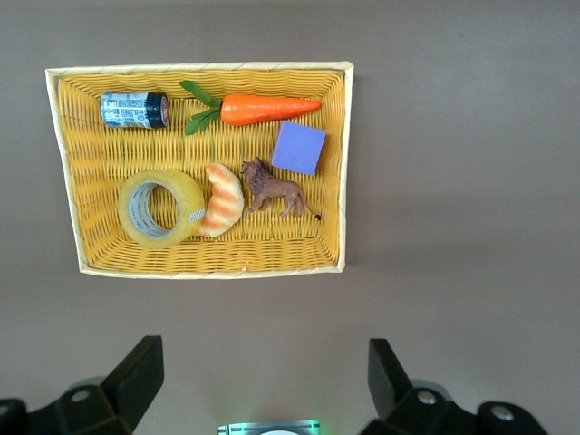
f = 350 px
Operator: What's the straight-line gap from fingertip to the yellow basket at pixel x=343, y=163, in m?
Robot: 0.351 meters.
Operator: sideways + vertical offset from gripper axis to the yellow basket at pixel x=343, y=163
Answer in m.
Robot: 0.084 meters to the right; 0.098 meters up.
